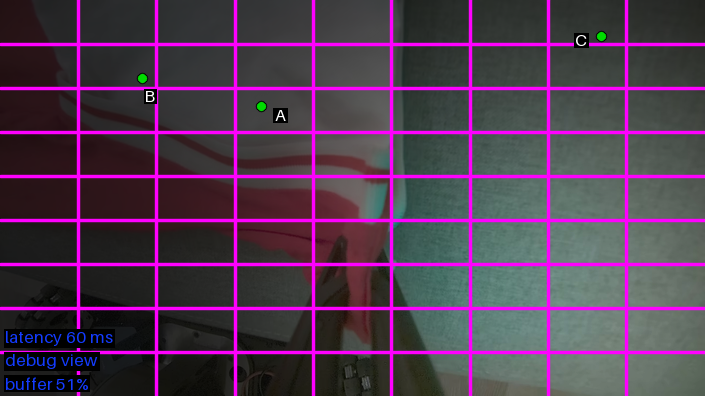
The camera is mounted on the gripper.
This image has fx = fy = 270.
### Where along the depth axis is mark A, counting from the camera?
~114 mm

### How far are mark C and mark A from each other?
~132 mm

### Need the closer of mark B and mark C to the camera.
Mark C

